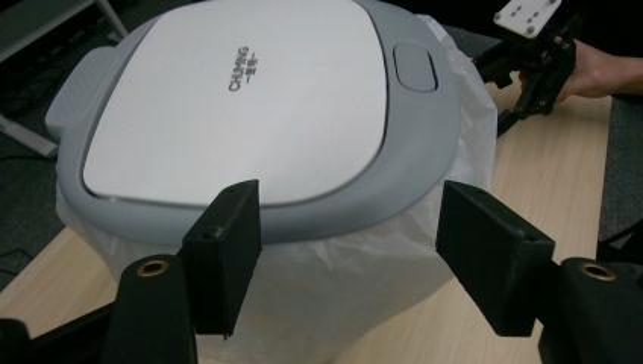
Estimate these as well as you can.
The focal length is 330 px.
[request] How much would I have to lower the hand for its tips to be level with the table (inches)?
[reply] 10.5 inches
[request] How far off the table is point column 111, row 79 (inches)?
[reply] 9.9 inches
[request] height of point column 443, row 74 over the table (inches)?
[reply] 9.6 inches
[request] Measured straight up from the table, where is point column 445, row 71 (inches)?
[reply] 9.6 inches
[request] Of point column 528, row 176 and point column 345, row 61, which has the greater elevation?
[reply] Point column 345, row 61
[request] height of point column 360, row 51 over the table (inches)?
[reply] 9.8 inches
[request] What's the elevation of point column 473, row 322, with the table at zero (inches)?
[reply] 0.0 inches
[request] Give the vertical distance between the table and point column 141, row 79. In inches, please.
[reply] 9.9 inches
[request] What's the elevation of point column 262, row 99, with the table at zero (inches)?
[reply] 9.8 inches
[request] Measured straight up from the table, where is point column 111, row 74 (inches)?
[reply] 9.9 inches
